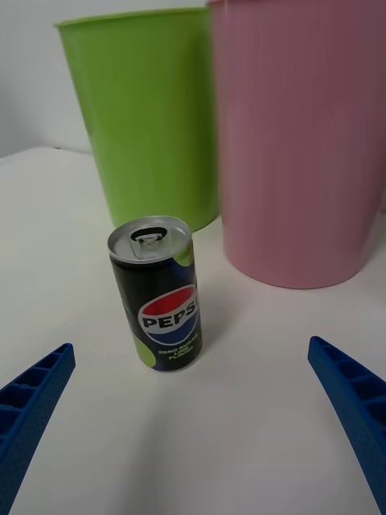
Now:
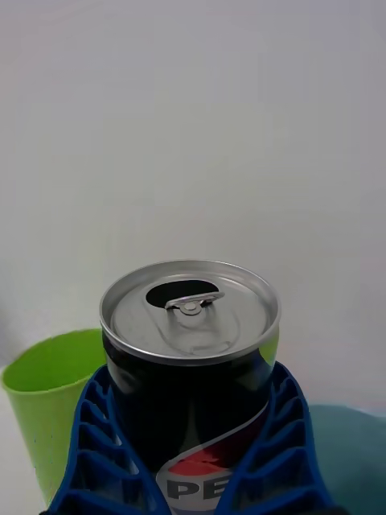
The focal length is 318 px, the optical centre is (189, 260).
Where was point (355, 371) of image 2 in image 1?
out of view
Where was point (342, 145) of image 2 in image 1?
out of view
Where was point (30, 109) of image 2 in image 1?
out of view
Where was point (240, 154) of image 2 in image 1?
out of view
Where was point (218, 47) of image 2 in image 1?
out of view
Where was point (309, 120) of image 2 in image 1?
out of view
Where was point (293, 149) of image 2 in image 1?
out of view
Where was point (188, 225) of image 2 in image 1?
out of view
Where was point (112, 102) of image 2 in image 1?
out of view
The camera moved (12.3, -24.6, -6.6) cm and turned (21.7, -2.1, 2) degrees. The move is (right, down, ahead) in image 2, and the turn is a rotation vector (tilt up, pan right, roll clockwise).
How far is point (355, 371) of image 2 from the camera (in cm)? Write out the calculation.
Match in image 1: out of view, so can't triangulate
Depth by eye ≈ 37.4 cm
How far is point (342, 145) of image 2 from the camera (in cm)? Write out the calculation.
Match in image 1: out of view, so can't triangulate
Depth by eye ≈ 32.9 cm
